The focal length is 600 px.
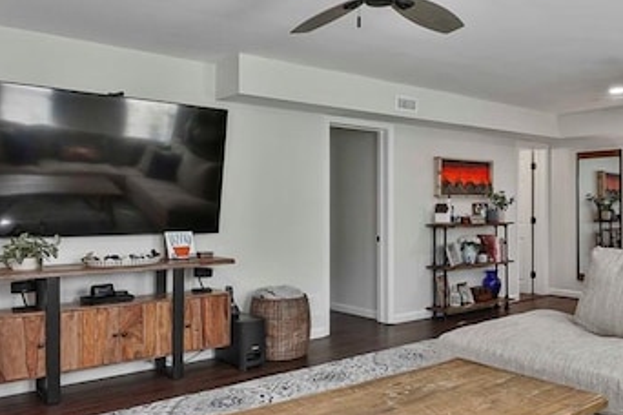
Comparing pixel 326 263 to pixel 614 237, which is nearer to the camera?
pixel 326 263

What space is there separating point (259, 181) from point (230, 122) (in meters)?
0.56

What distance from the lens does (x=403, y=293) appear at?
20.9 feet

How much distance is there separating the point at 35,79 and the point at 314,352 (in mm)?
2957

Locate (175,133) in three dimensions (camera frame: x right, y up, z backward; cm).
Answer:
(-101, 55, -459)

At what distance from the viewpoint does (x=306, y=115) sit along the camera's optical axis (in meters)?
5.51

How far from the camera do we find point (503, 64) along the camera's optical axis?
490 centimetres

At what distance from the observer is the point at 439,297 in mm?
6628

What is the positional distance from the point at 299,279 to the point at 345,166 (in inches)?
75.3

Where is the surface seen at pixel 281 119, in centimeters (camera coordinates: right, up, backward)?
(-26, 79, -537)

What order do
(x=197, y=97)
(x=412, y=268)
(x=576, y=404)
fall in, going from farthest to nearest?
(x=412, y=268)
(x=197, y=97)
(x=576, y=404)

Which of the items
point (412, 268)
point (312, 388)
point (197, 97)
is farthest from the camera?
point (412, 268)

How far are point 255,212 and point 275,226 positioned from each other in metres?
0.25

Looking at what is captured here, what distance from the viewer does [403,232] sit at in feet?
20.9

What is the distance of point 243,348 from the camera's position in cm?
457

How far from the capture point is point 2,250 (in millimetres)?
4056

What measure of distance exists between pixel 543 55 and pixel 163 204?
10.4 ft

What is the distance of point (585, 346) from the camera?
9.56 ft

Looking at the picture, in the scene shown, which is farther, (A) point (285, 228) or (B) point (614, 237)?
(B) point (614, 237)

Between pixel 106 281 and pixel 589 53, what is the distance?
403cm

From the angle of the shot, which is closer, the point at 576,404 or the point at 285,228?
the point at 576,404

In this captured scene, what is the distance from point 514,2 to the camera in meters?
3.44

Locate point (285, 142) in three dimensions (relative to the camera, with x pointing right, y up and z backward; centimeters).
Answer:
(-23, 58, -539)
